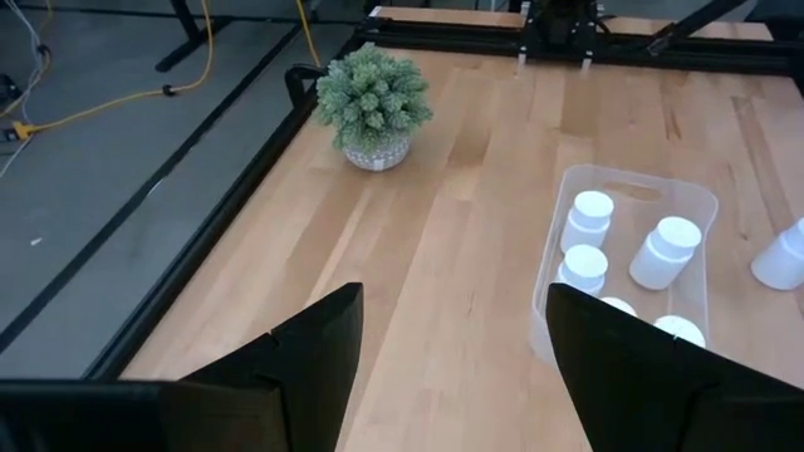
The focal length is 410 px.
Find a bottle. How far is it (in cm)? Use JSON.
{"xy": [671, 242], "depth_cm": 37.0}
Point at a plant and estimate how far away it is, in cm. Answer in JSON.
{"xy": [372, 87], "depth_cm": 48.5}
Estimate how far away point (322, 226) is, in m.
0.516
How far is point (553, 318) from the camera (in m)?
0.100
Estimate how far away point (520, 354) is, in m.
0.390
